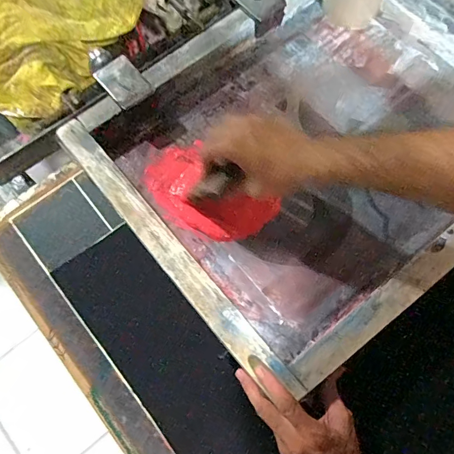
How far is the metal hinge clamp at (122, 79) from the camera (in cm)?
55.9
